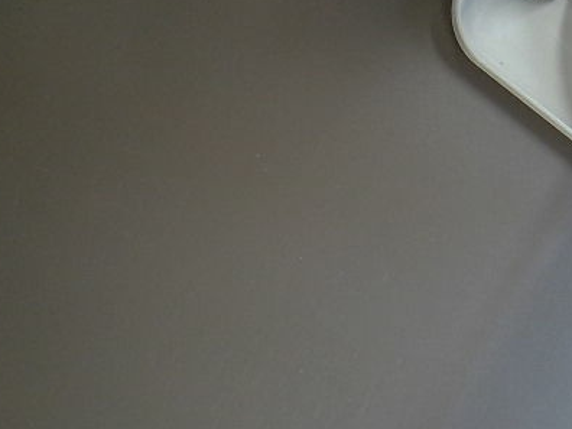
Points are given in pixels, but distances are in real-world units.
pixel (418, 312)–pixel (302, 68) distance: 157 mm
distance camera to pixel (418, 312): 395 mm
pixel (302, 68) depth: 379 mm
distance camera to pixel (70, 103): 345 mm
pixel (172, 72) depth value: 359 mm
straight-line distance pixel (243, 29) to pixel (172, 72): 46 mm
